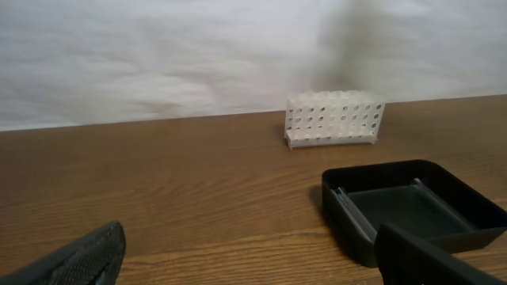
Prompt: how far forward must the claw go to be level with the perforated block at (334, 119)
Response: 15.3 in

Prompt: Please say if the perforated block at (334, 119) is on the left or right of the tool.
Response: right

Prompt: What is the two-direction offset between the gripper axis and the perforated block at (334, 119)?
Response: right by 6.0 in, down by 3.9 in

